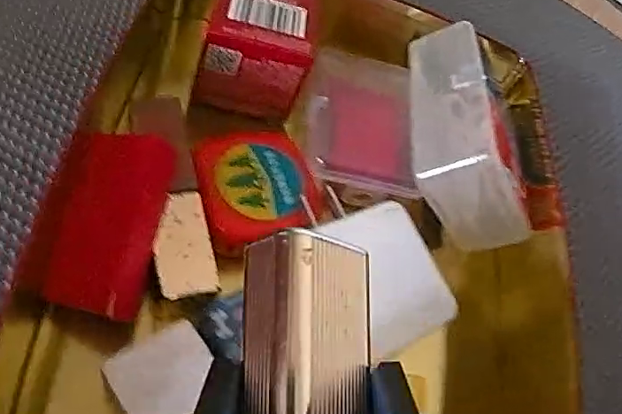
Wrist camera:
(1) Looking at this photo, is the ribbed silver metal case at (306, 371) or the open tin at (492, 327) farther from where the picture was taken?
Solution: open tin
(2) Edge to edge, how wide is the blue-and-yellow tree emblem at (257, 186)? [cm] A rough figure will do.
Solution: 3
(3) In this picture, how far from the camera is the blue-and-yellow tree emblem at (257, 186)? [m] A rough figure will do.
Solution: 0.21
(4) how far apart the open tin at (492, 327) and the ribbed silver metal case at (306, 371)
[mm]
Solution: 145
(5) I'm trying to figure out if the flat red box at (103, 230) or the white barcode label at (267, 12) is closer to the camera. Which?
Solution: flat red box
